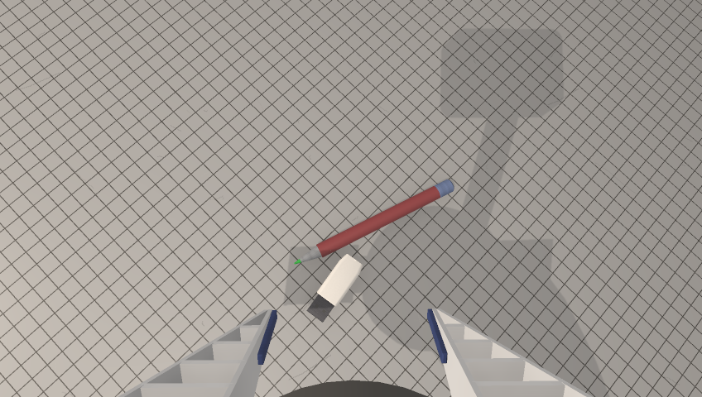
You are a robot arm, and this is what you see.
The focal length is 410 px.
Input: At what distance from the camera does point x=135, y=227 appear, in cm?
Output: It's about 25.5cm away.
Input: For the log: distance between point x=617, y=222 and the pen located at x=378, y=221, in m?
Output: roughly 0.165m
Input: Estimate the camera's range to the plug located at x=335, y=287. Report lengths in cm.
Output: Estimated at 24.8cm.
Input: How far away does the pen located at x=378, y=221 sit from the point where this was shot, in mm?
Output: 259mm, roughly.
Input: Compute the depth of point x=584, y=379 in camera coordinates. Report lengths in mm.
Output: It's roughly 256mm from the lens.
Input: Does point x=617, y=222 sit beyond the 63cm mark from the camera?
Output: No
